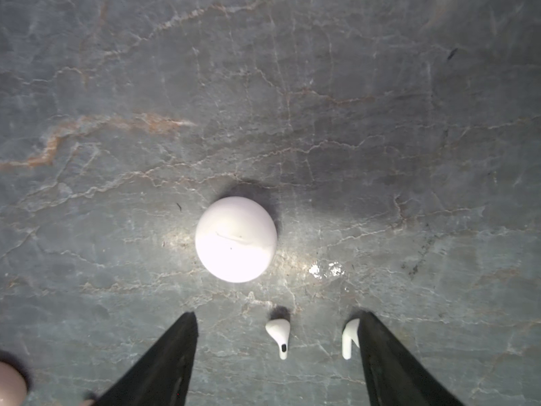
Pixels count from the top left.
- Of the spot at pixel (x=427, y=376) and the spot at pixel (x=319, y=152), which is a longer way from the camera?
- the spot at pixel (x=319, y=152)
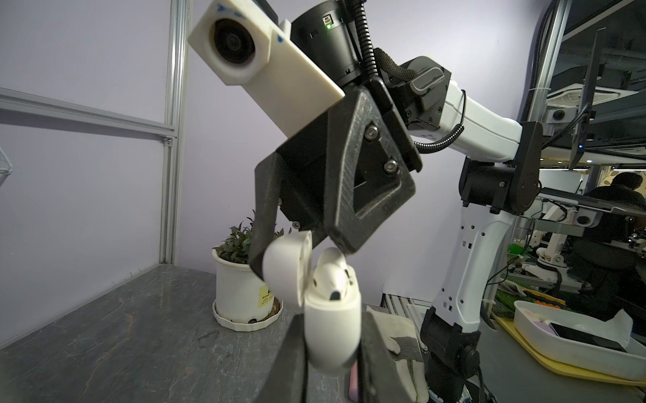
- Of the spot at pixel (x=338, y=38) and the spot at pixel (x=168, y=358), which is a longer way from the camera?
- the spot at pixel (x=168, y=358)
